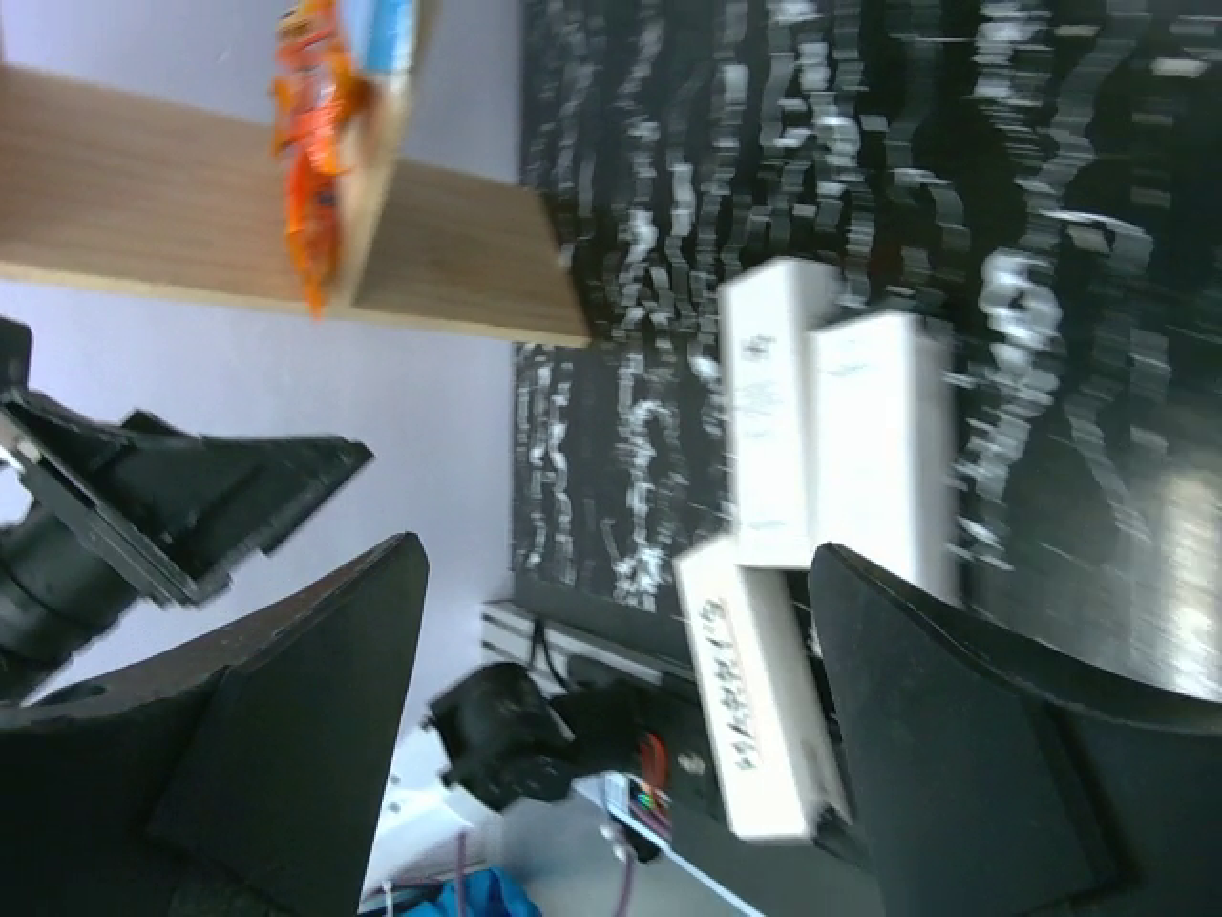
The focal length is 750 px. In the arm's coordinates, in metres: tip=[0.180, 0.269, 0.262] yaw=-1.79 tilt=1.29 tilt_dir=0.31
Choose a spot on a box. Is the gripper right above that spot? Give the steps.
Box: pixel (778, 300)
Spot straight below the gripper: (1196, 551)
Error right in the picture ~ -0.166 m
Error up in the picture ~ 0.134 m
Picture right, in the arm's axes = (cos(yaw), sin(yaw)) = (cos(-1.79), sin(-1.79)) = (-0.217, -0.976)
Picture up, in the arm's axes = (-sin(yaw), cos(yaw)) = (0.976, -0.217)
Move = error right * picture right + error up * picture up = -0.166 * (-0.217, -0.976) + 0.134 * (0.976, -0.217) = (0.167, 0.133) m
Target = tip + move = (0.180, 0.269) + (0.167, 0.133) = (0.347, 0.402) m
Length of the move = sqrt(0.167**2 + 0.133**2) = 0.213 m
Lined up (within 0.02 m)? 0.213 >= 0.02, so no
